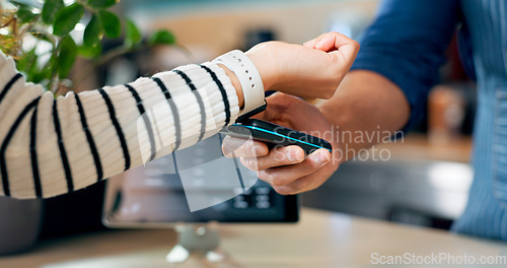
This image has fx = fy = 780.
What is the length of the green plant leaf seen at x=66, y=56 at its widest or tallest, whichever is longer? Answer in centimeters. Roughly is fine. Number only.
5
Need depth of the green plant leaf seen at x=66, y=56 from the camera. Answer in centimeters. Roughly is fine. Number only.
92
